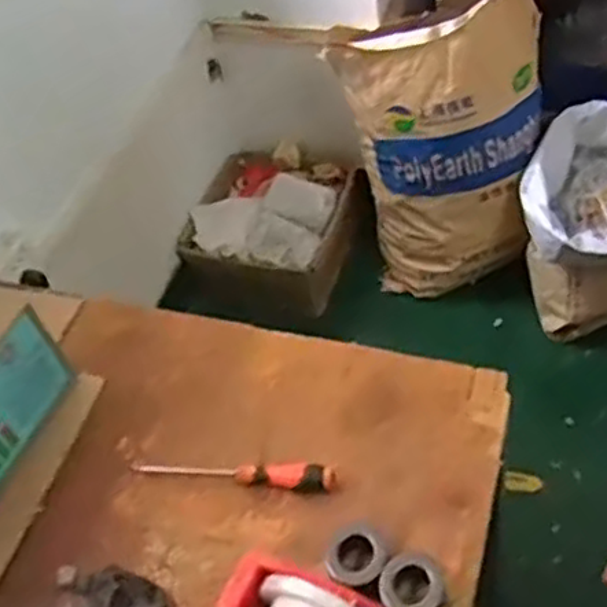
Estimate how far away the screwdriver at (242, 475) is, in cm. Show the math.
Edge pixels: (134, 472), (335, 472)
Actual size across the line of sight ≈ 21.8 cm
Apparent size = 335 − 134 = 201 px
Focal length ≈ 830 px
Distance = focal length × actual size ÷ apparent size = 830 × 21.8 ÷ 201 = 90.0 cm
